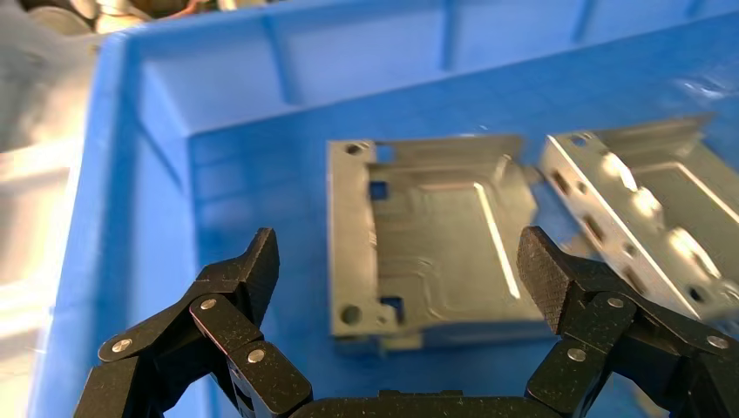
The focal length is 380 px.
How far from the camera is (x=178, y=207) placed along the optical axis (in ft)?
0.626

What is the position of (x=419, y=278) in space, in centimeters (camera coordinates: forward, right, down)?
(17.2, 2.2, 2.9)

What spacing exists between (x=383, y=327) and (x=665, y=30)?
33.6 cm

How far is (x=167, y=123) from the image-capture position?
0.210 meters

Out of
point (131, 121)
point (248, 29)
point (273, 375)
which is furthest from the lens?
point (248, 29)

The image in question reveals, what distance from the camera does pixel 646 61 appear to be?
27.5cm

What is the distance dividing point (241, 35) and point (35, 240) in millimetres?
158

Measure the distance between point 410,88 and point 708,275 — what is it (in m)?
0.188

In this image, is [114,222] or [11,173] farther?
[11,173]

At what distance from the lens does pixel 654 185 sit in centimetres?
19.9

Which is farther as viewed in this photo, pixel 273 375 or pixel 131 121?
pixel 131 121

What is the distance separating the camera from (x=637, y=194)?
16.8 centimetres

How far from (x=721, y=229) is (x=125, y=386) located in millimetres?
242

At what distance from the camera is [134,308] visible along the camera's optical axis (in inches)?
4.84

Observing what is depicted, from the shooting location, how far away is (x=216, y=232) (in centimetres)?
19.0

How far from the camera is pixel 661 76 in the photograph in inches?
10.41

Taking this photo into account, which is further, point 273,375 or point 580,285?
point 580,285

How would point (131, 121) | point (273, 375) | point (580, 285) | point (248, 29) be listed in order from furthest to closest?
point (248, 29) → point (131, 121) → point (580, 285) → point (273, 375)

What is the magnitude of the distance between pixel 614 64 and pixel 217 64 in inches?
10.70

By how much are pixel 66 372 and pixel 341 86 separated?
0.660 feet

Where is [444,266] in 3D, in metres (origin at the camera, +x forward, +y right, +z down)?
(0.175, 0.034, 0.025)

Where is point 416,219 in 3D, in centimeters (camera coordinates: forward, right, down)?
(19.1, 2.3, 0.3)

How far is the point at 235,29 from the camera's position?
0.200 m
